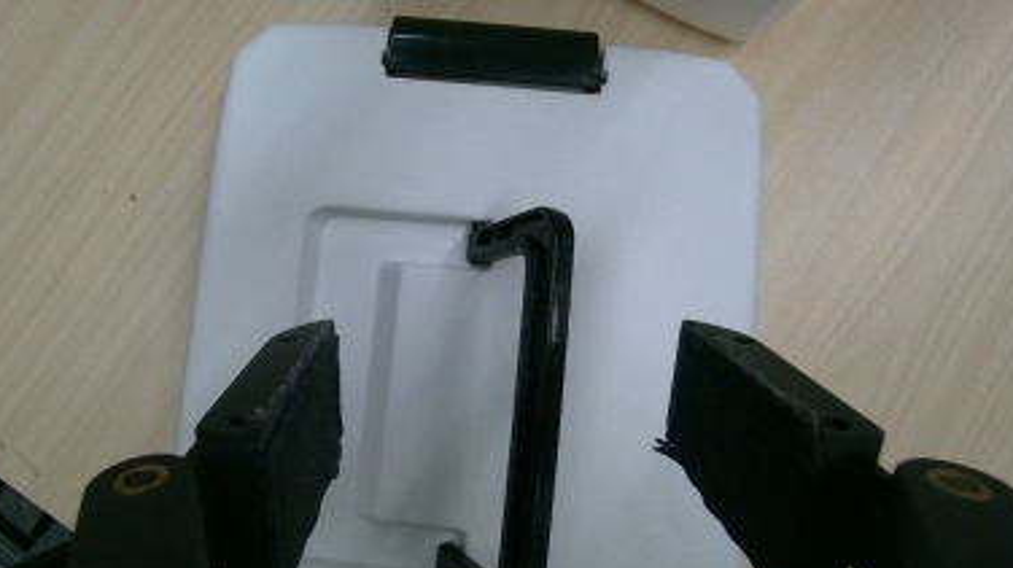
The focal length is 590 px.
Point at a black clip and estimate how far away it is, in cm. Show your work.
Pixel: (445, 49)
Endpoints: (390, 45), (602, 63)
Size in pixels = √((602 - 390)² + (63 - 45)²) = 213 px
True size ≈ 6.7 cm
Depth = focal length · true size / size in pixels = 590 · 6.7 / 213 = 18.6 cm
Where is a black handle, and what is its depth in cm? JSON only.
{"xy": [532, 235], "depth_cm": 15.0}
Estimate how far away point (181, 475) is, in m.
0.068
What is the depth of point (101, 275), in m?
0.214
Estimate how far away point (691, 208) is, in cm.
18.3
